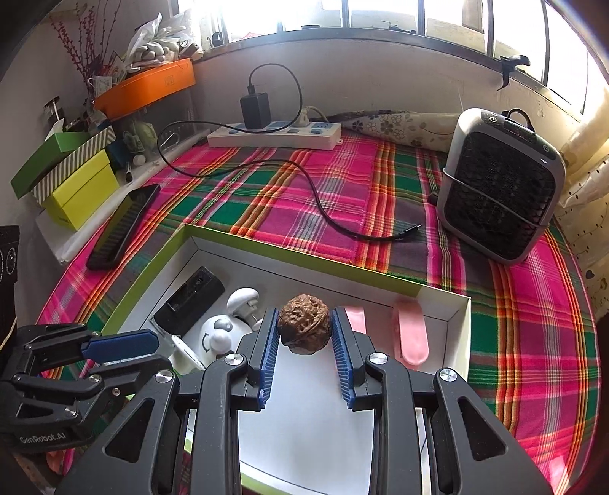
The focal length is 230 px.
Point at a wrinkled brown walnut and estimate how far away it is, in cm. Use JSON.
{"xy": [304, 329], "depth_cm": 10.1}
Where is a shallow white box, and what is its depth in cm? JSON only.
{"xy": [458, 316], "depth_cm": 13.2}
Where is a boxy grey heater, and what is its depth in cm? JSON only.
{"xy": [498, 186], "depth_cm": 14.1}
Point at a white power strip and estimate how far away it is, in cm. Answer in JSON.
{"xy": [274, 135], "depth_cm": 35.9}
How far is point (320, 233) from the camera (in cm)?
22.2
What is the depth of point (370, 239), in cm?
21.2
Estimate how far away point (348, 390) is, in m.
0.07
